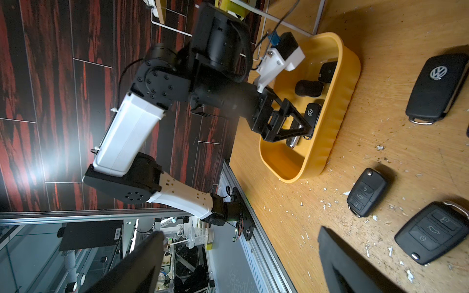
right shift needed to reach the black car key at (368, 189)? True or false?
True
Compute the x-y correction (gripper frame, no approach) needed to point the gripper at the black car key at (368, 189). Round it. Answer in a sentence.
Go 18 cm right and 6 cm down.
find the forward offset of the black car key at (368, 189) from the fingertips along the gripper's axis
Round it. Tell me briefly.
Roughly 11 cm.
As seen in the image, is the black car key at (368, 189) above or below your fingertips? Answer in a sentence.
In the image, the black car key at (368, 189) is above the fingertips.
